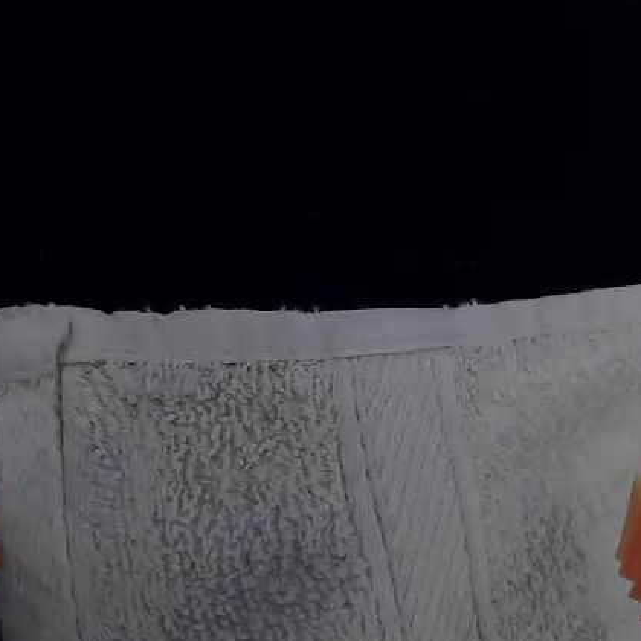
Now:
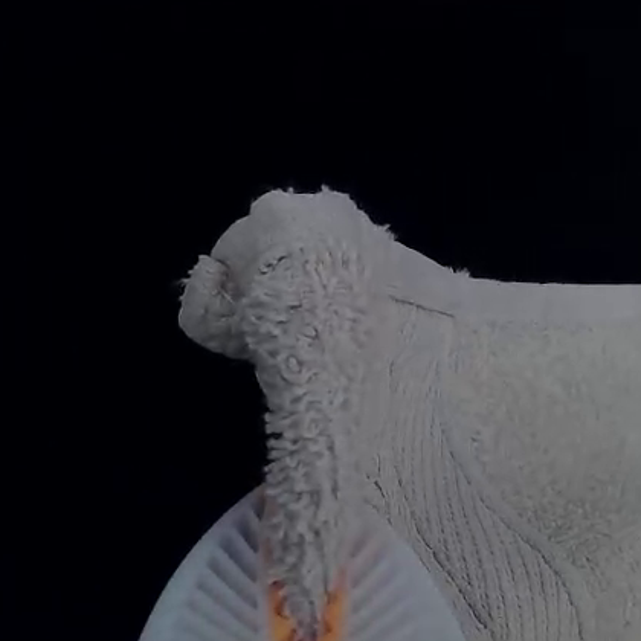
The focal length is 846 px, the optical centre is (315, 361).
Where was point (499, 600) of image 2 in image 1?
out of view
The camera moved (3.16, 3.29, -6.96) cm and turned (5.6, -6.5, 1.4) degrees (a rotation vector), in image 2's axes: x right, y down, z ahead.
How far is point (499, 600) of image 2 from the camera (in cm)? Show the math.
Same point in image 1: out of view, so can't triangulate
Estimated depth ≈ 15.1 cm
